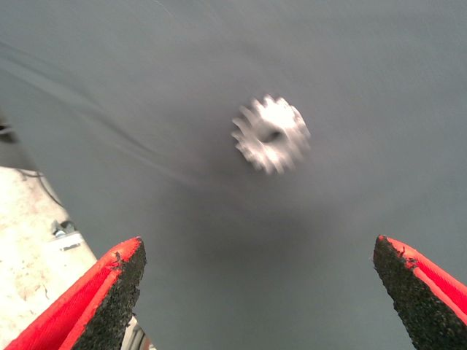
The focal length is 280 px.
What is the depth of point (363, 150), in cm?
19.2
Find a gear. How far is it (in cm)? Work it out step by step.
Pixel: (271, 135)
Opposite edges: (243, 106), (296, 159)
Size in pixels = sqrt((296 - 243)^2 + (159 - 106)^2) = 75 px
Physical size ≈ 4.8 cm
Distance from the camera = focal length * physical size / size in pixels = 280 * 4.8 / 75 = 17.9 cm
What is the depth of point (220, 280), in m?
0.235
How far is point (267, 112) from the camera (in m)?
0.162
